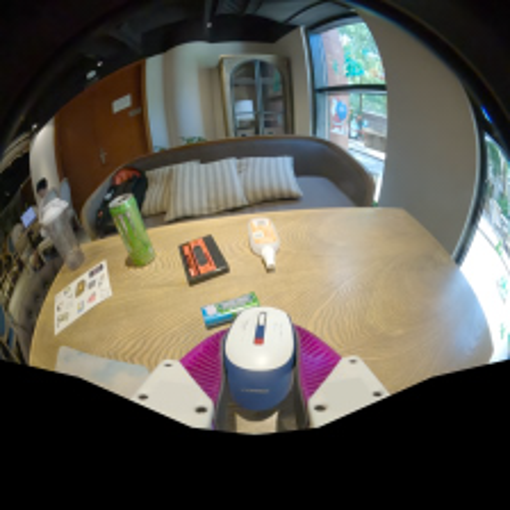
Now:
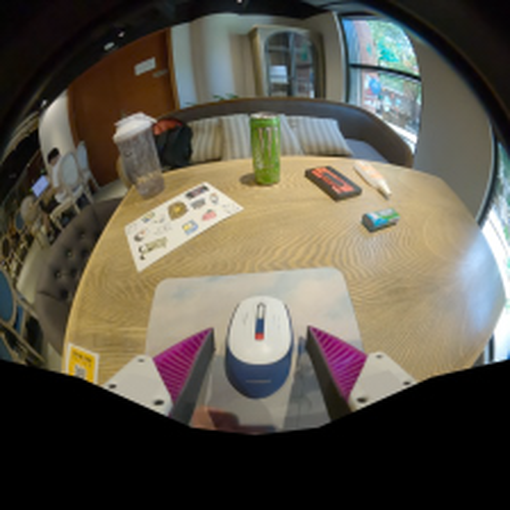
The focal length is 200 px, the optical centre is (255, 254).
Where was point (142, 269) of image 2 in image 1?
[56, 334]
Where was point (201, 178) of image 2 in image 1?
[105, 254]
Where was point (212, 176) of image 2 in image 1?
[112, 253]
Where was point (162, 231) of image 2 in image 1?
[69, 306]
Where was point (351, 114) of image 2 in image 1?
[309, 147]
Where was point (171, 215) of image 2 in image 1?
[76, 292]
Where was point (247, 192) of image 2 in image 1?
[122, 275]
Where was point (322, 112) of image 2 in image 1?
[275, 150]
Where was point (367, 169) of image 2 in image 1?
[257, 231]
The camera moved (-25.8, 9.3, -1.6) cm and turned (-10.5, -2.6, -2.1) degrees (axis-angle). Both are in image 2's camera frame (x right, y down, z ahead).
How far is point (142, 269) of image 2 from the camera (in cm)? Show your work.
Match in image 1: (56, 334)
Lens distortion: too large to triangulate
Estimated depth ~ 28.5 cm
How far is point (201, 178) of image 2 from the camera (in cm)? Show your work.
Match in image 1: (105, 254)
Lens distortion: too large to triangulate
Estimated depth ~ 45.8 cm
